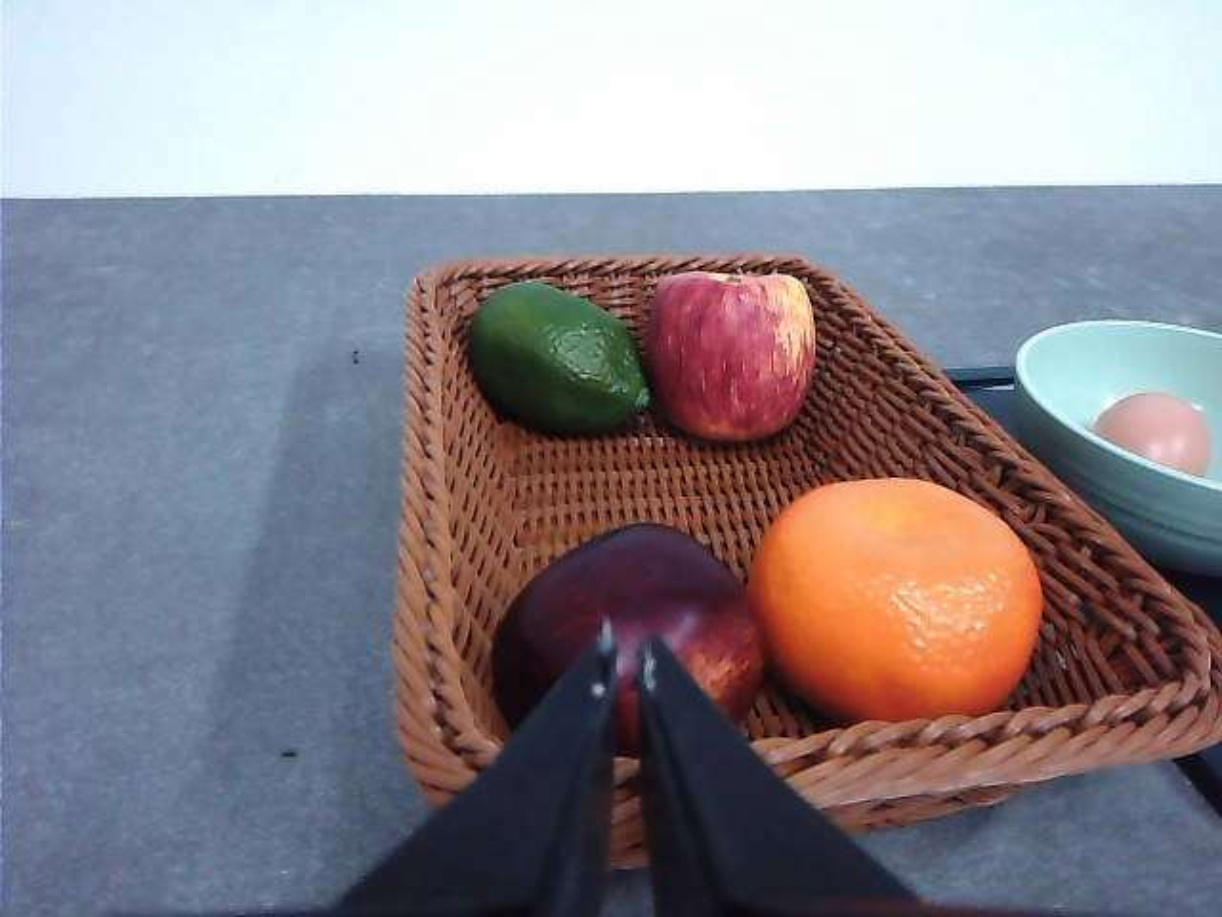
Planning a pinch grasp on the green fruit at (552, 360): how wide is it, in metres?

about 0.081 metres

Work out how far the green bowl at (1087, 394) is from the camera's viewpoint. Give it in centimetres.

about 38.0 centimetres

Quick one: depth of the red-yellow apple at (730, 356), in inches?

about 13.2 inches

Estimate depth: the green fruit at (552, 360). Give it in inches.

about 13.6 inches

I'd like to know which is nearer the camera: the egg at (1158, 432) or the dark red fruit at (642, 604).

the dark red fruit

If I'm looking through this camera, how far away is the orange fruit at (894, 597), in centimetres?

about 21.3 centimetres

